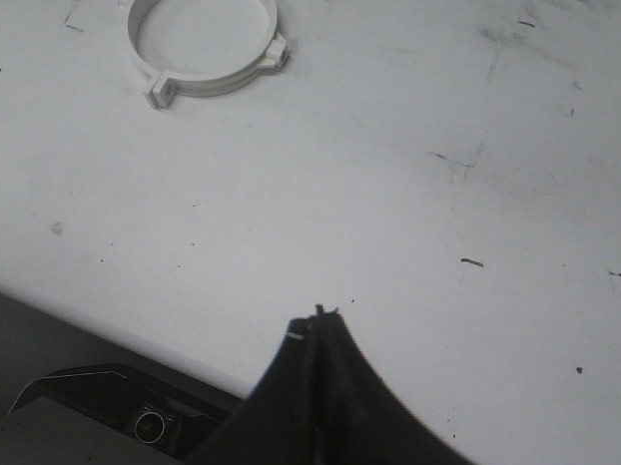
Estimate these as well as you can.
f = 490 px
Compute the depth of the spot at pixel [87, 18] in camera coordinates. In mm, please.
405 millimetres from the camera.
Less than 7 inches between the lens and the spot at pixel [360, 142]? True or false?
false
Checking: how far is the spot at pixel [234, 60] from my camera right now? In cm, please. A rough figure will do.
It's roughly 39 centimetres from the lens.
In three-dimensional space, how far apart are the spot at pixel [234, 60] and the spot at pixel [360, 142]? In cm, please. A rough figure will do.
roughly 12 centimetres
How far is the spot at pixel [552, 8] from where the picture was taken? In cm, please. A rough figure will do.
It's about 41 centimetres away.
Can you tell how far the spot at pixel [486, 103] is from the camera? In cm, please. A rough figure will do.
Depth: 38 centimetres.
